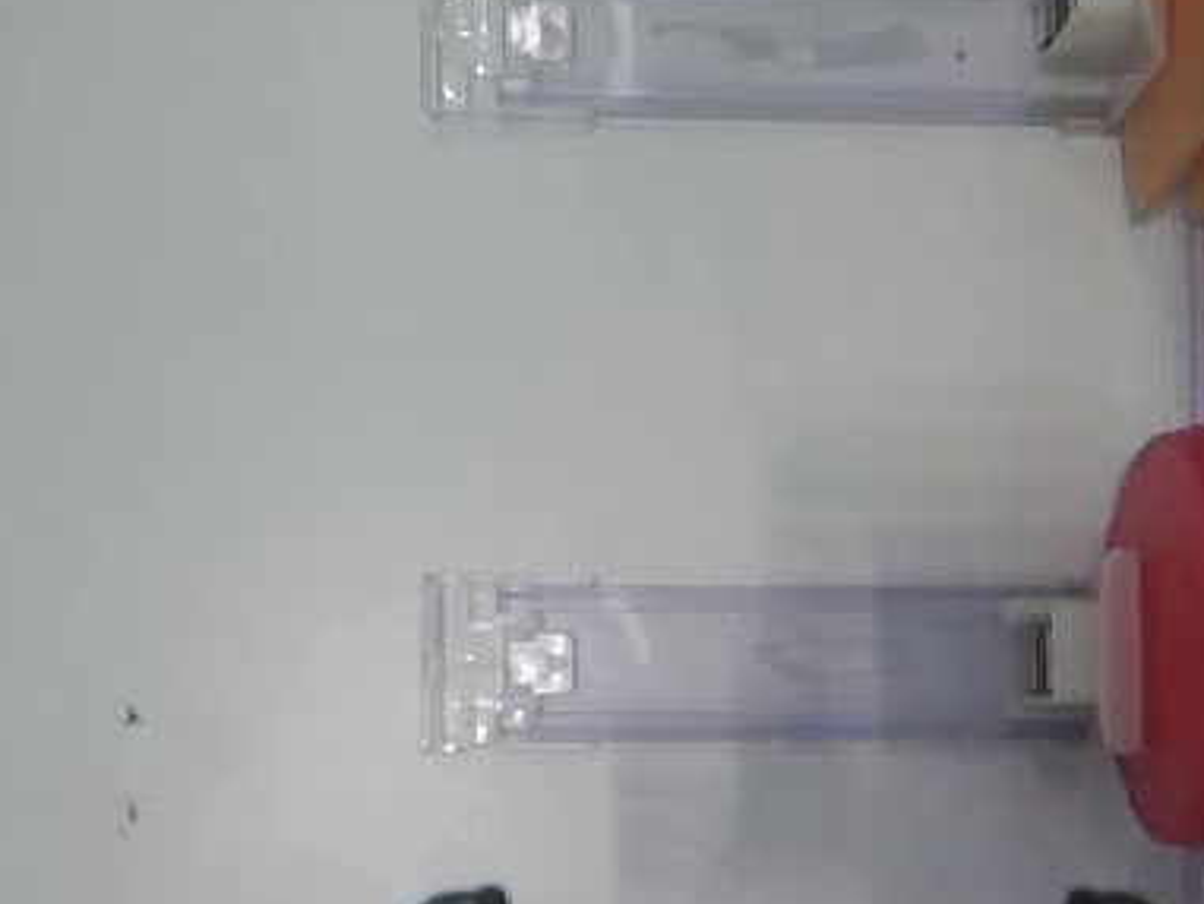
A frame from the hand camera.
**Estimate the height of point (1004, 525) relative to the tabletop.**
0.0 in

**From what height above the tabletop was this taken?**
13.4 in

